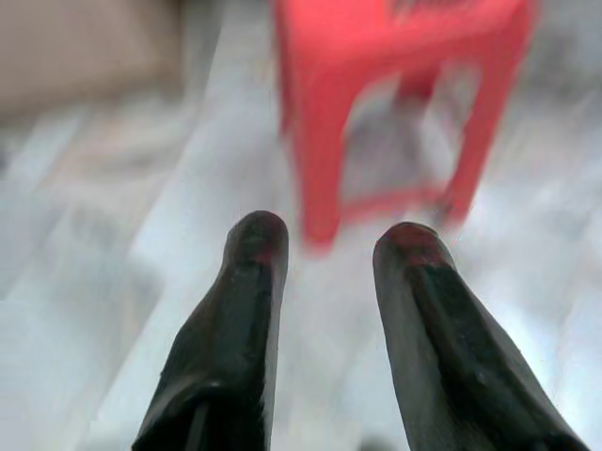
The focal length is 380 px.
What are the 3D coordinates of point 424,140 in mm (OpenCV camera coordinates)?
(275, -191, 864)

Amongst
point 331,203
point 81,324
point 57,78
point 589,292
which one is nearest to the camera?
point 331,203

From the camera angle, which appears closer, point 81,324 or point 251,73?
point 81,324

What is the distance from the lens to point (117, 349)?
750 mm

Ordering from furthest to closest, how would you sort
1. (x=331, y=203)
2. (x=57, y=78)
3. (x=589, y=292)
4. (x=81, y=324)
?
(x=57, y=78)
(x=81, y=324)
(x=589, y=292)
(x=331, y=203)

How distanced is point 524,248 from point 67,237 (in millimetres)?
982

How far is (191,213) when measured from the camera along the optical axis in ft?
2.790

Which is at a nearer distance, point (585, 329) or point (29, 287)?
point (585, 329)

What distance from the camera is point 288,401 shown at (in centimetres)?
66.8

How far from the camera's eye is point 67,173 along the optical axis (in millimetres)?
939

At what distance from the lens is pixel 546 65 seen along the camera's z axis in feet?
3.013

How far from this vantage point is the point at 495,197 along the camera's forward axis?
2.636 ft

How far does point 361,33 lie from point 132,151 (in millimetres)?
734

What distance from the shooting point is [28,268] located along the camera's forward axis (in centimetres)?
85.0

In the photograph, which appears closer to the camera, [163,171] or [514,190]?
[514,190]

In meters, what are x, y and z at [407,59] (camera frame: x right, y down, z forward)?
(0.112, -0.177, 0.407)

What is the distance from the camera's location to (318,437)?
63.9cm

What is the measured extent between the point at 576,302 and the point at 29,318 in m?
1.083

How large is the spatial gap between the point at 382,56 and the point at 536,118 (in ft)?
2.139

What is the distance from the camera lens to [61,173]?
941 millimetres

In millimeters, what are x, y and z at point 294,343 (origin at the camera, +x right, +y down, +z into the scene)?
(-15, 219, 708)

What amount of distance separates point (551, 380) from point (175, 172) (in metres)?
0.854

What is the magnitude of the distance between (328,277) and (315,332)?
108 millimetres
